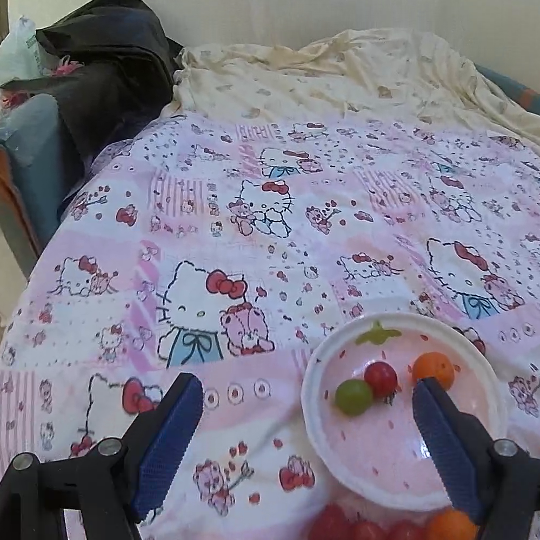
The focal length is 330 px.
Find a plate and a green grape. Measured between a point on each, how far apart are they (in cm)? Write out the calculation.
Plate: at (378, 454), depth ≈ 25.7 cm
Green grape: at (353, 395), depth ≈ 27.1 cm
Gap across the image ≈ 5.6 cm
Depth gap = 27.1 - 25.7 = 1.4 cm
Straight-line distance = √(gap across the image² + depth gap²) = √(5.6² + 1.4²) = 5.8 cm
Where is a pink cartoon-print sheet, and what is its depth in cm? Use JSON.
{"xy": [206, 246], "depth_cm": 38.0}
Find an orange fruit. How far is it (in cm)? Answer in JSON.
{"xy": [432, 364], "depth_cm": 28.7}
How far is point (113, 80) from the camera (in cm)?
62.4
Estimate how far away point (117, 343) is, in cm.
26.1
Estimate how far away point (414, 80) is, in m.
1.075
